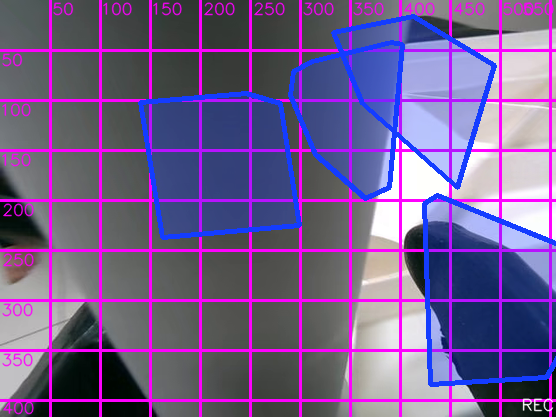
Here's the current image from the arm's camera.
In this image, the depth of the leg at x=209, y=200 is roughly 5.8 cm.
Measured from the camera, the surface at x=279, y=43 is 4.4 cm away.
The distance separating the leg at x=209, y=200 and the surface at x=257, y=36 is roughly 2.7 cm.
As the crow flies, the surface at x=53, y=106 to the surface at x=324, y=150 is 3.8 cm.
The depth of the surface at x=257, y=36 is 4.2 cm.
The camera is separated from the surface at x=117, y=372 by 6.4 cm.
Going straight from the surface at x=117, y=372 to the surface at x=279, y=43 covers 6.2 cm.
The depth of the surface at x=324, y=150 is 5.6 cm.
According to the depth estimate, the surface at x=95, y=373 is 6.1 cm from the camera.
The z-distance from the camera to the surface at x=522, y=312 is 6.0 cm.
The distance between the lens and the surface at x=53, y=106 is 4.5 cm.
